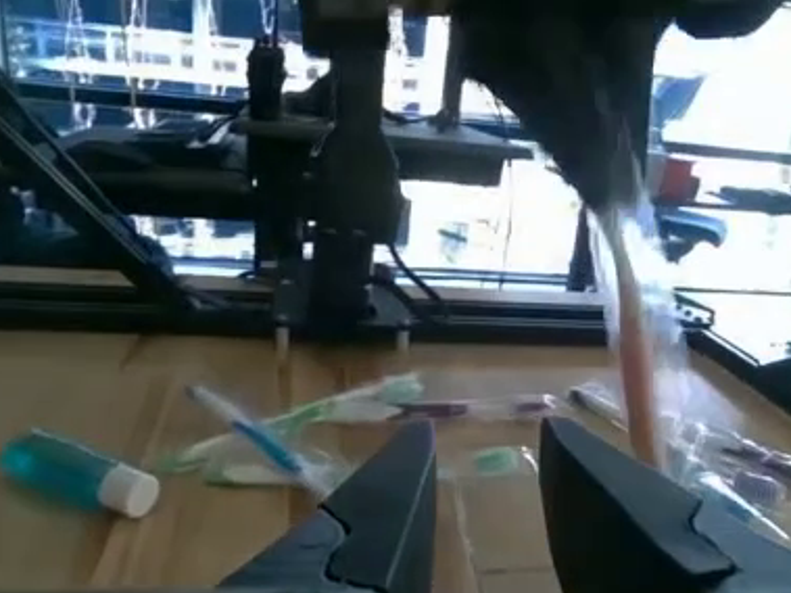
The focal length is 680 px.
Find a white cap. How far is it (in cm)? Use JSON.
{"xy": [130, 489], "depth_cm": 34.6}
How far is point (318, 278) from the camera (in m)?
0.61
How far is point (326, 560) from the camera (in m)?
0.06
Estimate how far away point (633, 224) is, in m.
0.20
